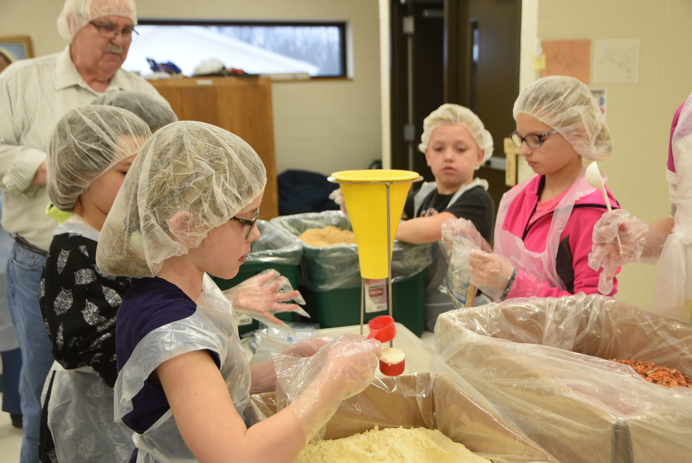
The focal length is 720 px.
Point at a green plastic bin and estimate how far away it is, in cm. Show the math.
Location: (344, 276)
Opposite edges: (271, 222), (423, 303)
Apparent span = √((423 - 271)² + (303 - 222)²) = 172 px
Real span ≈ 52.4 cm
Depth = focal length · real span / apparent span = 720 · 52.4 / 172 = 219.3 cm
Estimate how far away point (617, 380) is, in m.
1.265
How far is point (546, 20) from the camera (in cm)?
275.3
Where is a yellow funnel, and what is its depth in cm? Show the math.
Location: (374, 212)
Opposite edges: (371, 279), (376, 169)
Apparent span = √((376 - 371)² + (279 - 169)²) = 110 px
Real span ≈ 24.8 cm
Depth = focal length · real span / apparent span = 720 · 24.8 / 110 = 162.3 cm
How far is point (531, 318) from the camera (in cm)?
156.0
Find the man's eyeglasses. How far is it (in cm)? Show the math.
Location: (114, 30)
Opposite edges: (89, 23), (138, 34)
Apparent span = √((138 - 89)² + (34 - 23)²) = 50 px
Real span ≈ 15.6 cm
Depth = focal length · real span / apparent span = 720 · 15.6 / 50 = 224.6 cm
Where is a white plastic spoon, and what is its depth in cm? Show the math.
Location: (600, 186)
Opposite edges: (590, 163), (621, 253)
Apparent span = √((621 - 590)² + (253 - 163)²) = 95 px
Real span ≈ 20.9 cm
Depth = focal length · real span / apparent span = 720 · 20.9 / 95 = 158.4 cm
